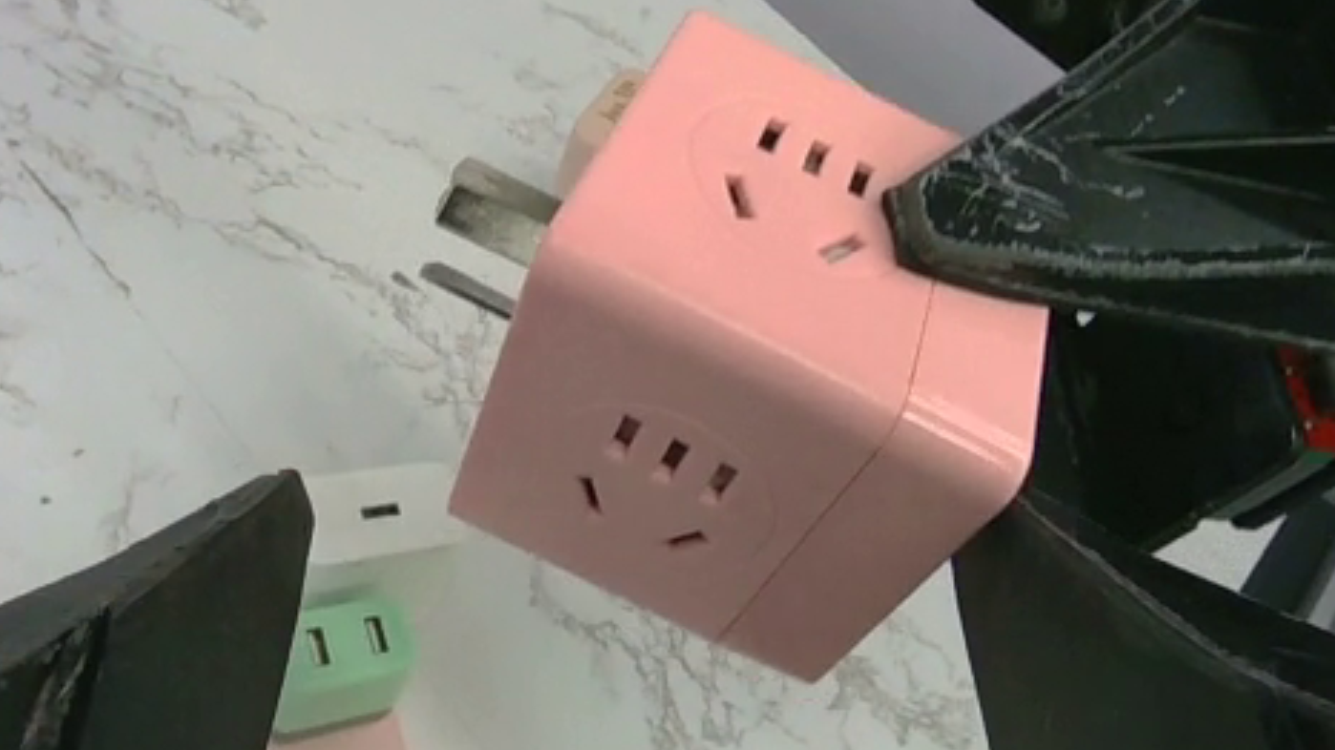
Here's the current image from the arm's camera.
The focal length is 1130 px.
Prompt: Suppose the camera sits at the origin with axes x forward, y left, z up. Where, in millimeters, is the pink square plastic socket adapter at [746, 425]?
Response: 126, -12, -7

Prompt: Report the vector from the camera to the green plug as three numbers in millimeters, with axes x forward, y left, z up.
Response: 337, 87, -87

